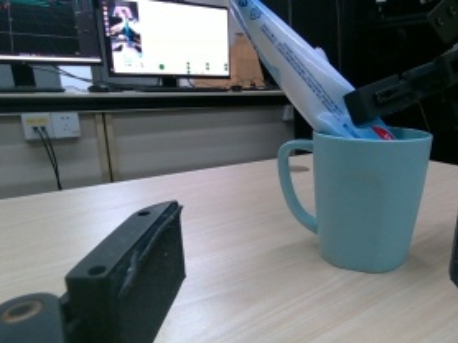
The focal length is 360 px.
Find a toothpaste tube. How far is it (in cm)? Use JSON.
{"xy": [308, 79], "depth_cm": 26.7}
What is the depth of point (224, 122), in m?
1.659
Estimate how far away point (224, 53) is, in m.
1.789
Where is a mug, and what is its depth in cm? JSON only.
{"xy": [369, 172], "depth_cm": 24.2}
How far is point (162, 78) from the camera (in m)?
1.756
